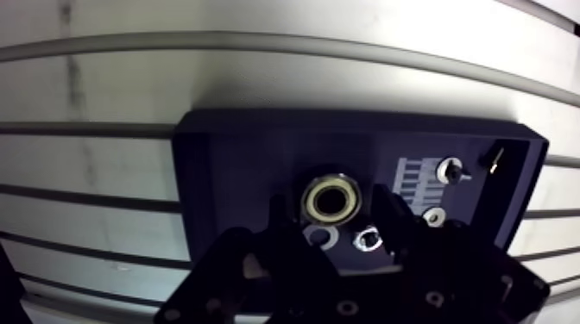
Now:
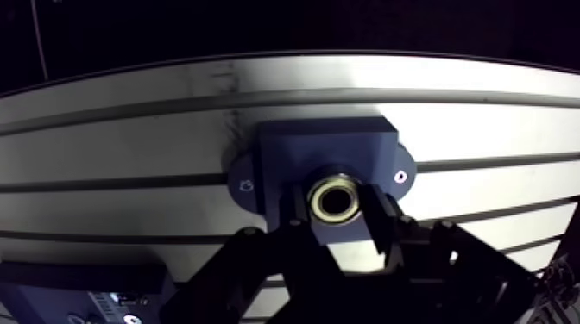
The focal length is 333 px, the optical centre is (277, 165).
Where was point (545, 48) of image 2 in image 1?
out of view
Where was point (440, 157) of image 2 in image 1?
out of view
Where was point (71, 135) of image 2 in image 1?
out of view
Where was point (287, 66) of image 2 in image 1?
out of view
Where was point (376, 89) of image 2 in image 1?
out of view
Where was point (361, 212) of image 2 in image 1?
moved
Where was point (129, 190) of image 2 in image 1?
[529, 15]
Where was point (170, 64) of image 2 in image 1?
out of view
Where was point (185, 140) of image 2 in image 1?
out of view
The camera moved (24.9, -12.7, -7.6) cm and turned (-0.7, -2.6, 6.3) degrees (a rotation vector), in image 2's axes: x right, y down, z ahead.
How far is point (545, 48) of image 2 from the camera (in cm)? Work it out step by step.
Match in image 1: out of view, so can't triangulate
Depth by eye ≈ 17.0 cm
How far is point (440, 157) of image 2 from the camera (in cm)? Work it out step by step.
Match in image 1: out of view, so can't triangulate
Depth by eye ≈ 20.5 cm
